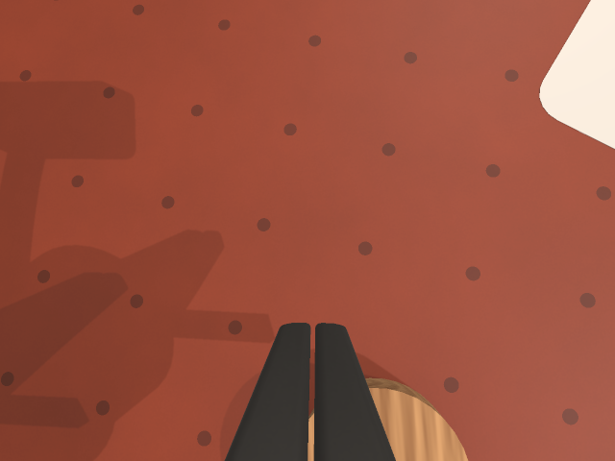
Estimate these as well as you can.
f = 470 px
by how far is the surface at (31, 449) above or below the gripper axis in the wrist cam image
A. down 0.100 metres B. up 0.100 metres
Answer: A.
For the surface at (229, 359), what's the left/right correction for the gripper?
A. right 0.035 metres B. left 0.035 metres
Answer: B.
vertical offset, wrist-cam image, gripper line to the surface at (229, 359)
A. up 0.068 metres B. down 0.068 metres
Answer: B.
Am I to the right of the surface at (31, 449), meaning I should slide left?
A. Yes B. No
Answer: A.
Suppose you drive the end effector forward by 0.09 metres. Would you still come up short of the surface at (229, 359)?
A. No B. Yes
Answer: A.
